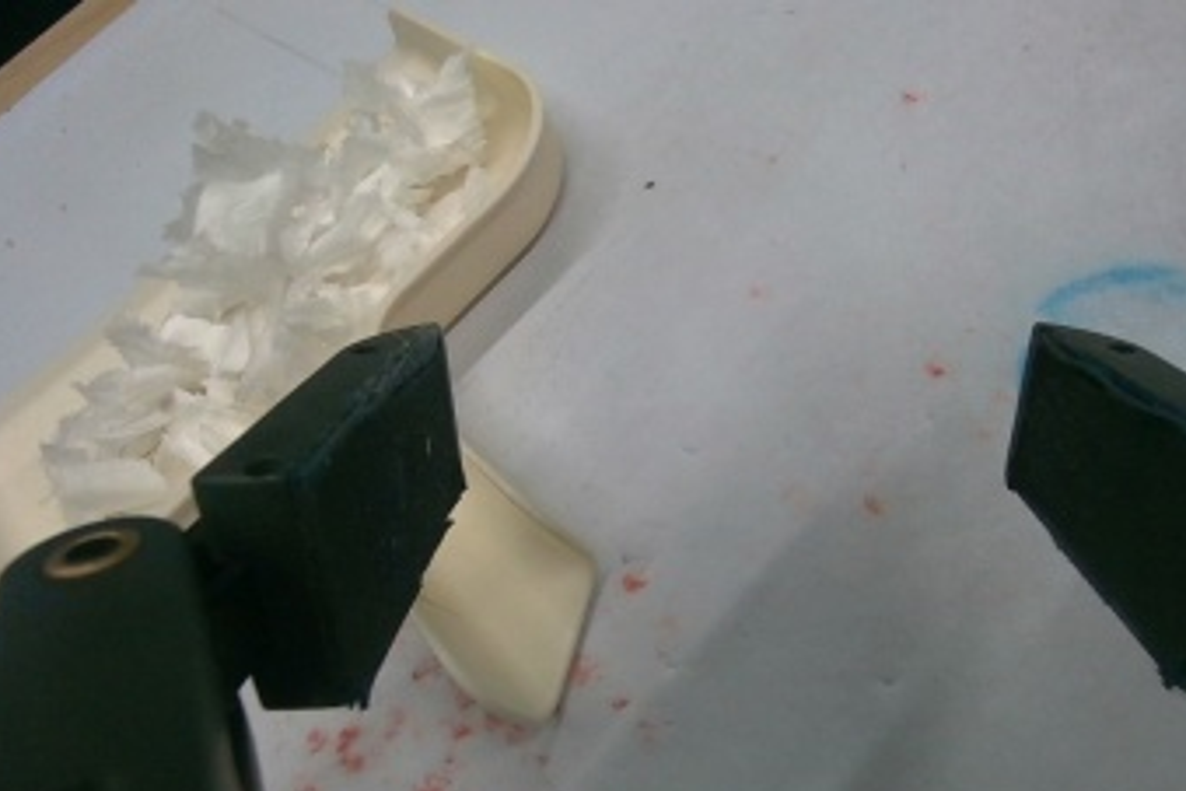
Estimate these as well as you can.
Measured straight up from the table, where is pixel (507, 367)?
about 0mm
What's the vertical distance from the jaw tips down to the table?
about 39mm
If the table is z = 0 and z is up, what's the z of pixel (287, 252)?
about 24mm
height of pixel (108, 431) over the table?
about 17mm
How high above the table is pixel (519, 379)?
about 0mm
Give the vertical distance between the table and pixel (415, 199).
about 15mm
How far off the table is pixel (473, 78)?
about 19mm
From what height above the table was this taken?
about 131mm
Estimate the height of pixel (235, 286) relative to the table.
about 24mm
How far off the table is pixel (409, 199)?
about 16mm
